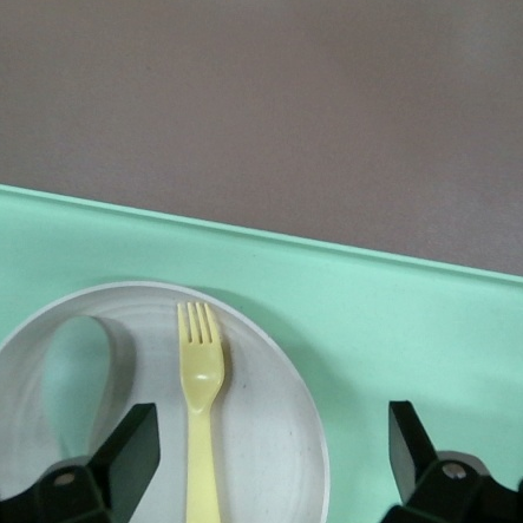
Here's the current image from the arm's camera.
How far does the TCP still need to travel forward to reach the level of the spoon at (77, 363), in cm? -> 9.0 centimeters
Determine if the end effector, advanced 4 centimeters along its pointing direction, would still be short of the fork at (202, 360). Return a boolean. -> True
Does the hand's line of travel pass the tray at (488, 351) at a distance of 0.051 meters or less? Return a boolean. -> False
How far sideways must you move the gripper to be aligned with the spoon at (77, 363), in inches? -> Left: 4.5 inches
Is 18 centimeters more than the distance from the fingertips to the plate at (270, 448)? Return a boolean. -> True
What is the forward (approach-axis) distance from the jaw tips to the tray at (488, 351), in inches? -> 3.3 inches
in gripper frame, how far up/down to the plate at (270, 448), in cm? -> Down: 6.1 centimeters
